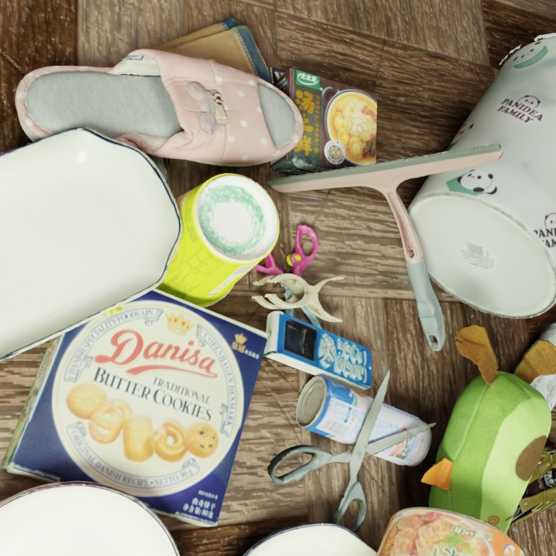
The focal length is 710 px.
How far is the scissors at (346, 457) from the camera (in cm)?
68.0
